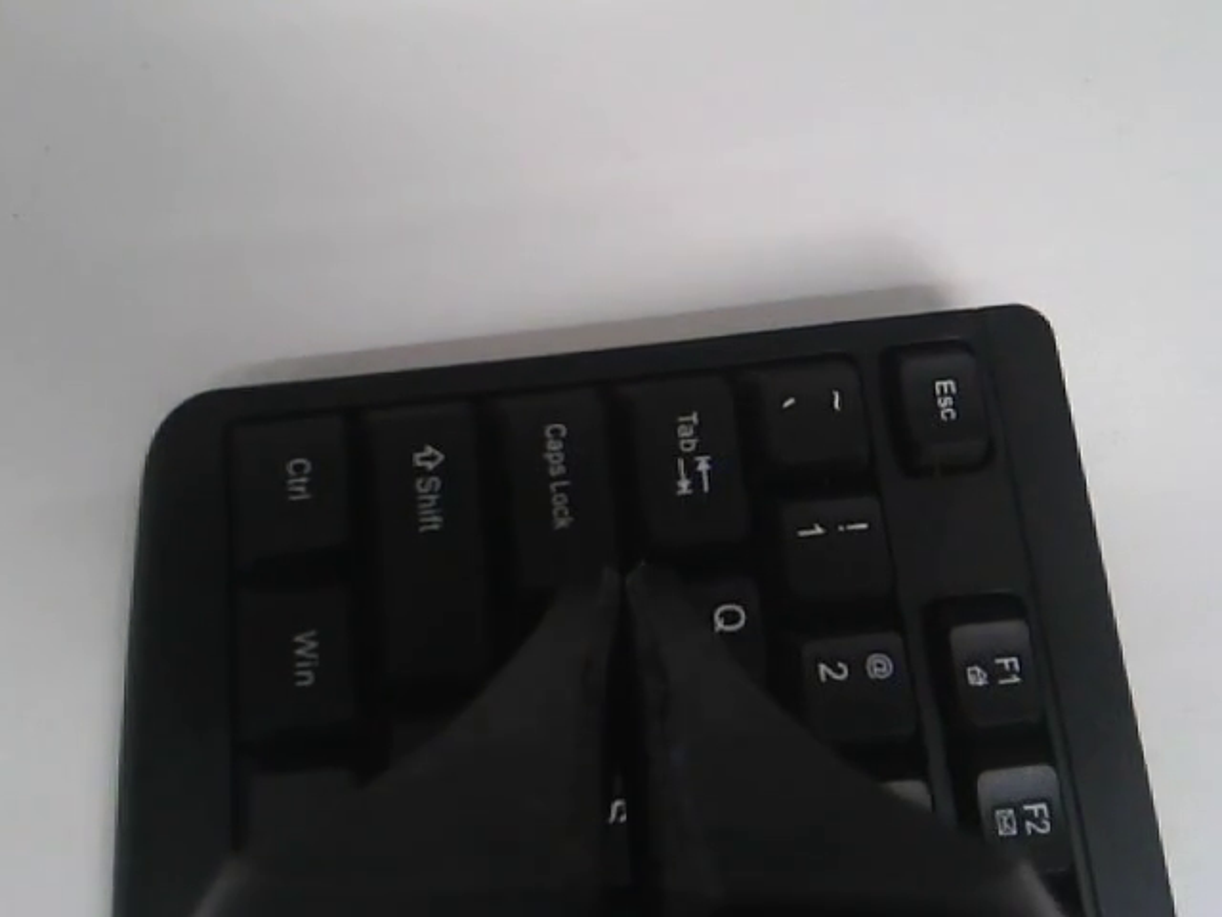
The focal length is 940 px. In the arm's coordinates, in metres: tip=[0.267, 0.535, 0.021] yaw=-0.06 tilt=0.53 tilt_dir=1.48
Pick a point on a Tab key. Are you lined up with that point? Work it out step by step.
Tab key: at (692, 453)
Going straight down, the gripper lands at: (612, 665)
Offset right in the image ~ 0.010 m
Offset up in the image ~ 0.031 m
Image right, in the arm's axes = (cos(yaw), sin(yaw)) = (cos(-0.06), sin(-0.06)) = (0.998, -0.060)
Image up, in the arm's axes = (-sin(yaw), cos(yaw)) = (0.060, 0.998)
Move = offset right * image right + offset up * image up = 0.010 * (0.998, -0.060) + 0.031 * (0.060, 0.998) = (0.012, 0.030) m
Target = tip + move = (0.267, 0.535) + (0.012, 0.030) = (0.279, 0.565) m
Distance to move = sqrt(0.012**2 + 0.030**2) = 0.032 m
Lined up (within 0.02 m)? 0.032 >= 0.02, so no
